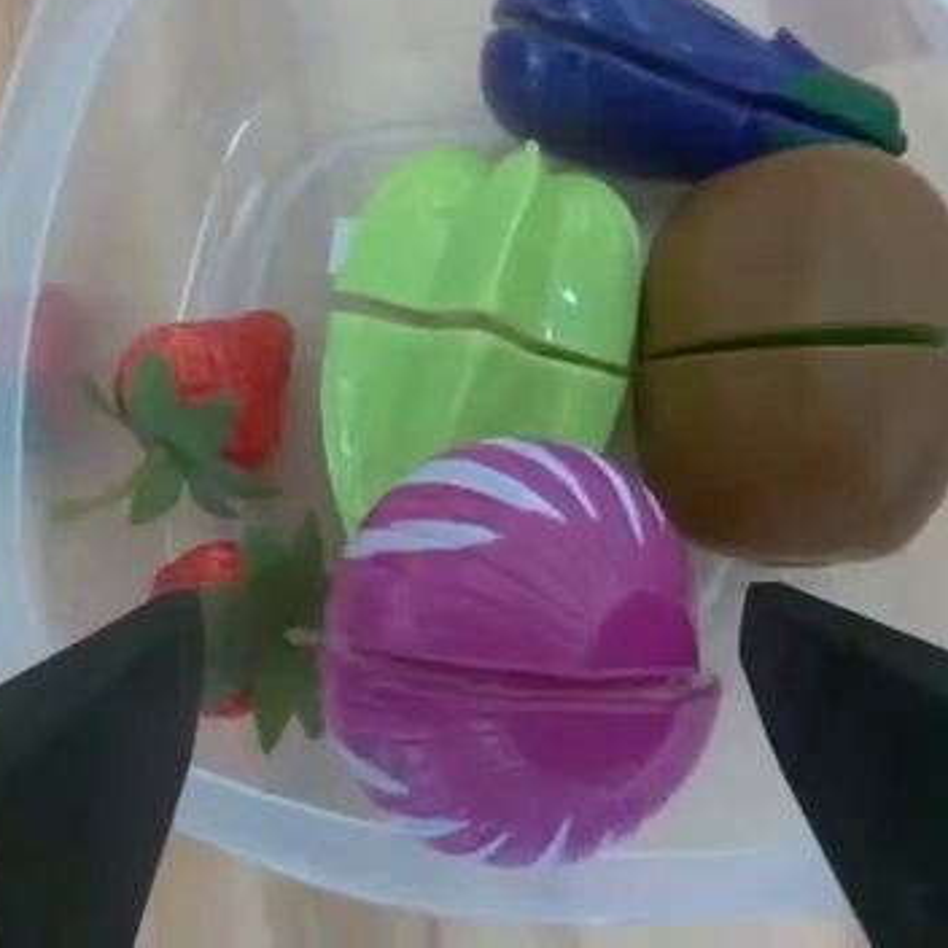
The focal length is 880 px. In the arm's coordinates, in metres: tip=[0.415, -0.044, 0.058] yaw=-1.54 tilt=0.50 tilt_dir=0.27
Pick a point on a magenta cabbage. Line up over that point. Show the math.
Magenta cabbage: pixel (513, 647)
Spot straight below the gripper: (480, 618)
Gap right in the image ≈ 0.004 m
Gap up in the image ≈ -0.003 m
Image right, in the arm's axes = (cos(yaw), sin(yaw)) = (cos(-1.54), sin(-1.54)) = (0.031, -1.000)
Image up, in the arm's axes = (-sin(yaw), cos(yaw)) = (1.000, 0.031)
Move = gap right · image right + gap up · image up = 0.004 · (0.031, -1.000) + (-0.003) · (1.000, 0.031) = (-0.003, -0.004) m
New position = tip + move = (0.415, -0.044) + (-0.003, -0.004) = (0.412, -0.048) m
Length of the move = √((-0.003)² + (-0.004)²) = 0.005 m
Lined up before the move (within 0.02 m)? 0.005 < 0.02, so yes
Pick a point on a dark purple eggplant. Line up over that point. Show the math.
Dark purple eggplant: pixel (674, 76)
Spot straight below the gripper: (480, 618)
Gap right in the image ≈ 0.032 m
Gap up in the image ≈ 0.088 m
Image right, in the arm's axes = (cos(yaw), sin(yaw)) = (cos(-1.54), sin(-1.54)) = (0.031, -1.000)
Image up, in the arm's axes = (-sin(yaw), cos(yaw)) = (1.000, 0.031)
Move = gap right · image right + gap up · image up = 0.032 · (0.031, -1.000) + 0.088 · (1.000, 0.031) = (0.089, -0.029) m
New position = tip + move = (0.415, -0.044) + (0.089, -0.029) = (0.504, -0.073) m
Length of the move = √(0.089² + (-0.029)²) = 0.094 m
Lined up before the move (within 0.02 m)? 0.094 ≥ 0.02, so no
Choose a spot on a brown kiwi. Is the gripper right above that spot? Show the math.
Brown kiwi: pixel (809, 354)
Spot straight below the gripper: (480, 618)
Gap right in the image ≈ 0.045 m
Gap up in the image ≈ 0.036 m
Image right, in the arm's axes = (cos(yaw), sin(yaw)) = (cos(-1.54), sin(-1.54)) = (0.031, -1.000)
Image up, in the arm's axes = (-sin(yaw), cos(yaw)) = (1.000, 0.031)
Move = gap right · image right + gap up · image up = 0.045 · (0.031, -1.000) + 0.036 · (1.000, 0.031) = (0.037, -0.044) m
New position = tip + move = (0.415, -0.044) + (0.037, -0.044) = (0.452, -0.088) m
Length of the move = √(0.037² + (-0.044)²) = 0.057 m
Lined up (within 0.02 m)? 0.057 ≥ 0.02, so no
